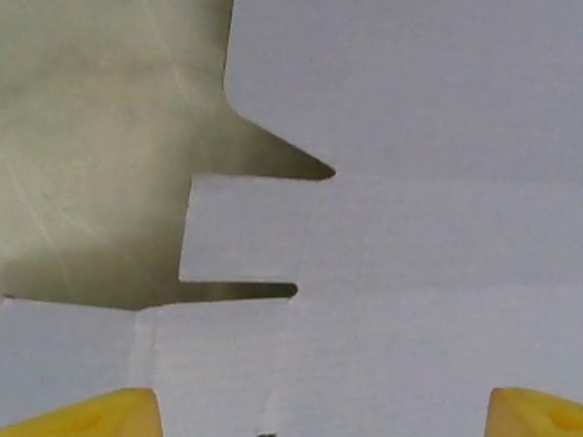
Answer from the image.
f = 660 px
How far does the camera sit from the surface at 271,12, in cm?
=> 14.4
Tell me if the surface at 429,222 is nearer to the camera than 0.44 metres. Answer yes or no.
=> Yes.
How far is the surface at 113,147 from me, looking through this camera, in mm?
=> 140
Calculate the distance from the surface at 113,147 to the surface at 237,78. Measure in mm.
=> 31
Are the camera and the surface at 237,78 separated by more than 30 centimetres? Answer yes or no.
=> No.
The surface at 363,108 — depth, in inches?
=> 6.5
